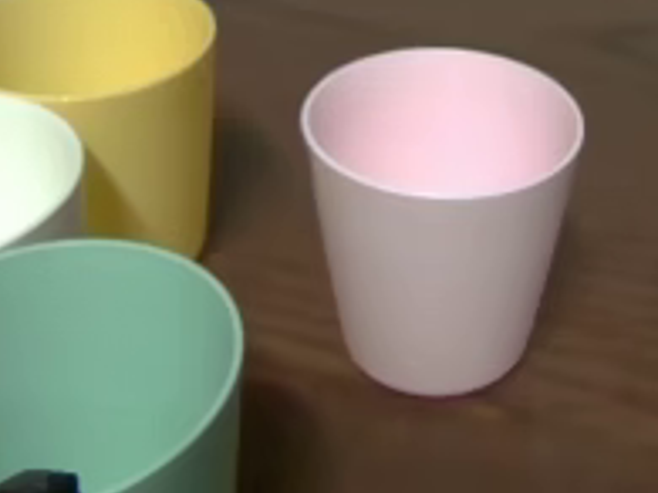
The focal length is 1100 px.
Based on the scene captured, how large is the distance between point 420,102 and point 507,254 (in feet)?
0.215

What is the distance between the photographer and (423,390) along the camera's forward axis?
33.6 cm

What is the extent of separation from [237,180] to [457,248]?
0.162 meters

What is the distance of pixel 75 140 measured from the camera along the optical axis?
11.72 inches

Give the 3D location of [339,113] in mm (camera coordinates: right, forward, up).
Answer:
(4, 320, 38)

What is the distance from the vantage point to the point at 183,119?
34.5 cm

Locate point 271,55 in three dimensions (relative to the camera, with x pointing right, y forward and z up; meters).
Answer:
(-0.024, 0.509, 0.086)

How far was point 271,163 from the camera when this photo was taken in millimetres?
440

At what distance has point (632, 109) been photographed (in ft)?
1.521

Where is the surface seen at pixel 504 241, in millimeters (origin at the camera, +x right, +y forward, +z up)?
(47, 290, 1)

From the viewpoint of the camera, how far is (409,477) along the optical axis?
12.45 inches

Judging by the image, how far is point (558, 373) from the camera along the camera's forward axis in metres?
0.344

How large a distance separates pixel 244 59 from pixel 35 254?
0.258 metres

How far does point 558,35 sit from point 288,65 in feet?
0.426

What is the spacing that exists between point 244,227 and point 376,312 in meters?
0.105

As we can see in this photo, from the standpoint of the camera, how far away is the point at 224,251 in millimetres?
400

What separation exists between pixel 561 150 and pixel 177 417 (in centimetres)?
11.9

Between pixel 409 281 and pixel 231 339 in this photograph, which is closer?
pixel 231 339

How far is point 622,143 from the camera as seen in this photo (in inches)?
17.40
